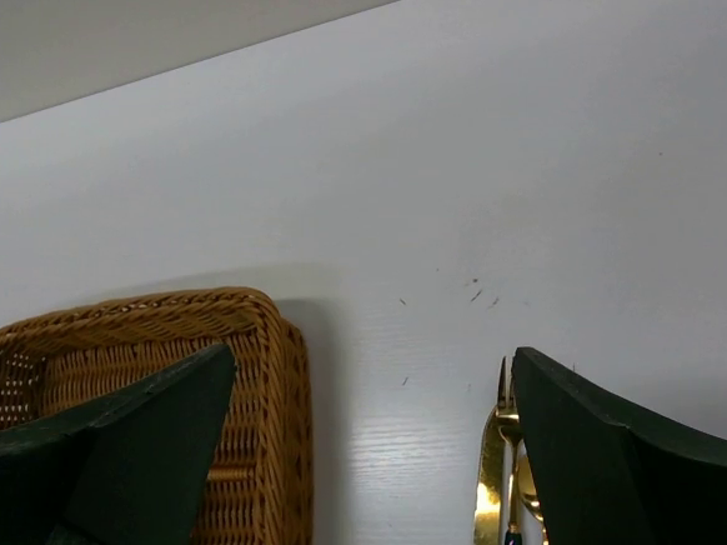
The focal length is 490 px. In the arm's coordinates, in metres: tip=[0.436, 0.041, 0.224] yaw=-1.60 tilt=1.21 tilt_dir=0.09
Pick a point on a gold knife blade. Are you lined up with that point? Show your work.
Gold knife blade: pixel (491, 465)
Spot straight below the gripper: (477, 413)
Offset right in the image ≈ 0.008 m
Offset up in the image ≈ -0.034 m
Image right, in the arm's axes = (cos(yaw), sin(yaw)) = (cos(-1.60), sin(-1.60)) = (-0.029, -1.000)
Image up, in the arm's axes = (-sin(yaw), cos(yaw)) = (1.000, -0.029)
Move = offset right × image right + offset up × image up = 0.008 × (-0.029, -1.000) + (-0.034) × (1.000, -0.029) = (-0.034, -0.007) m
Goal = tip + move = (0.436, 0.041) + (-0.034, -0.007) = (0.402, 0.034) m
Length of the move = √((-0.034)² + (-0.007)²) = 0.035 m
Lined up (within 0.02 m)? 0.035 ≥ 0.02, so no
